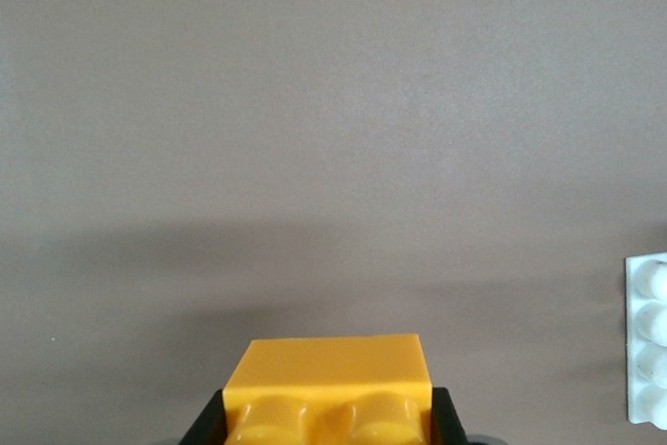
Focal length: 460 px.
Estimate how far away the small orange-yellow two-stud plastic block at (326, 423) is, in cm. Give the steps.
True size ≈ 6.0 cm
Edges: (228, 425), (429, 421)
Size in pixels = √((429 − 228)² + (425 − 421)²) = 201 px
Depth = focal length × true size ÷ size in pixels = 460 × 6.0 ÷ 201 = 13.7 cm
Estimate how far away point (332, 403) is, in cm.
13.3
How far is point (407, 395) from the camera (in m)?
0.134
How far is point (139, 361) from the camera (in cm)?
29.2
